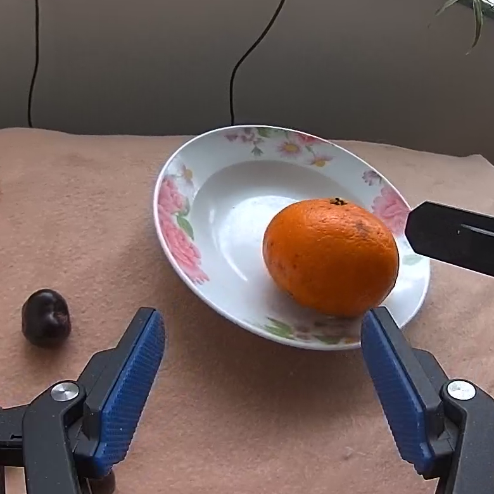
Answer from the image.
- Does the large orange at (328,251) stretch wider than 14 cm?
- no
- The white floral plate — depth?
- Depth: 26.6 cm.
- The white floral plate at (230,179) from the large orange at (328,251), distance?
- Straight line: 10.8 cm.
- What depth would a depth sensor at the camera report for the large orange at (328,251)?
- The camera is 18.1 cm from the large orange at (328,251).
